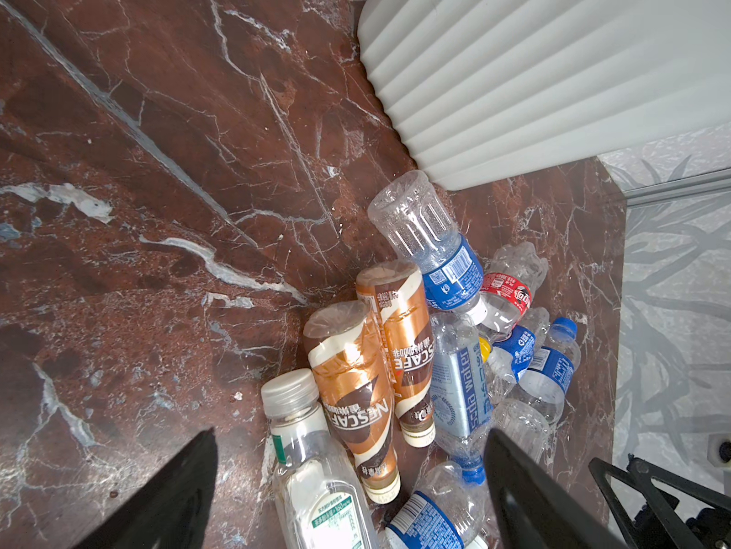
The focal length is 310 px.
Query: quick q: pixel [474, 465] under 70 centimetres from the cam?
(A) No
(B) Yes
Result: (B) Yes
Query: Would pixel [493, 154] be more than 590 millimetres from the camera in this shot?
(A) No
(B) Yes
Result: (A) No
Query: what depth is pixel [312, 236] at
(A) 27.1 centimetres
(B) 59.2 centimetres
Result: (A) 27.1 centimetres
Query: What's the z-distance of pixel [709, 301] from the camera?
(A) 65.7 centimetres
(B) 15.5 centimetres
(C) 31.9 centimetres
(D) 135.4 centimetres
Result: (A) 65.7 centimetres
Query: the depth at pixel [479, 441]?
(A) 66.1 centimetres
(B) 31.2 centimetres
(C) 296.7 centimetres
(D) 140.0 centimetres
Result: (B) 31.2 centimetres
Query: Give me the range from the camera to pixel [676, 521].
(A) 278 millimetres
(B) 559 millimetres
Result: (A) 278 millimetres
